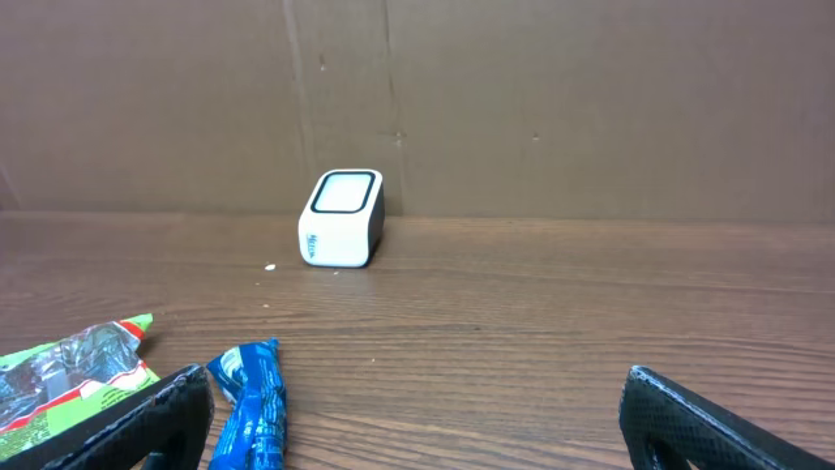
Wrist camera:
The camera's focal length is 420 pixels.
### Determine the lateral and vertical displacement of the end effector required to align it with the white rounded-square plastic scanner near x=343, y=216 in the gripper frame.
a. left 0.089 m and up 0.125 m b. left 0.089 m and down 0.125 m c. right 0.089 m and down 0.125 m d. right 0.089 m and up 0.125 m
b

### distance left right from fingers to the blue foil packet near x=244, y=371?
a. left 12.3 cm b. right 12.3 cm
a

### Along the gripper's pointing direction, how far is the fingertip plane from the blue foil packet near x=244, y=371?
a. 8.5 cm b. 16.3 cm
b

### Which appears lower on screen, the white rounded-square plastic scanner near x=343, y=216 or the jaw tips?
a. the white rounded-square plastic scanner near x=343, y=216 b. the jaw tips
b

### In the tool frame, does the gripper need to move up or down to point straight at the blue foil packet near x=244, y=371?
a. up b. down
b

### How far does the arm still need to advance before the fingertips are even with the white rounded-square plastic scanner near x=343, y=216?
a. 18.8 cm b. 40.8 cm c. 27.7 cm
b

